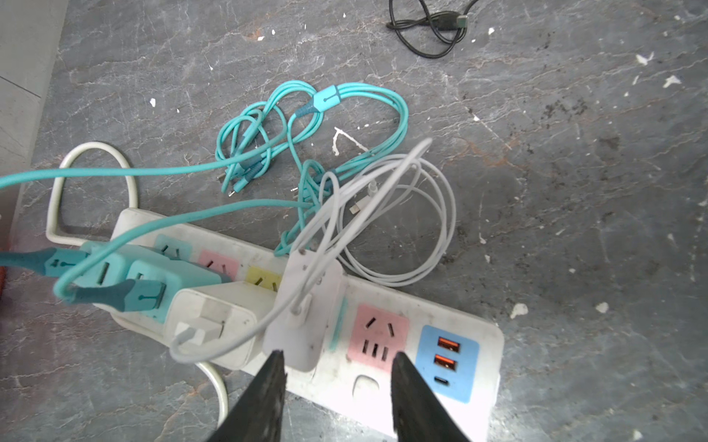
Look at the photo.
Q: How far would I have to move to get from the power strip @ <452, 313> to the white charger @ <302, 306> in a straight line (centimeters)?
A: Approximately 9.7 centimeters.
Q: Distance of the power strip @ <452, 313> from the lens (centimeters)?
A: That's 16.0 centimeters.
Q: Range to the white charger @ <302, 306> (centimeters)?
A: About 12.1 centimeters.
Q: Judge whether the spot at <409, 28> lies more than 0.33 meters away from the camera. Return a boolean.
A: false
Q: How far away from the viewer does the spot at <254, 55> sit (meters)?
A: 0.244 meters.
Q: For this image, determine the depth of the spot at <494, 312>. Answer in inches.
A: Close to 7.3 inches.
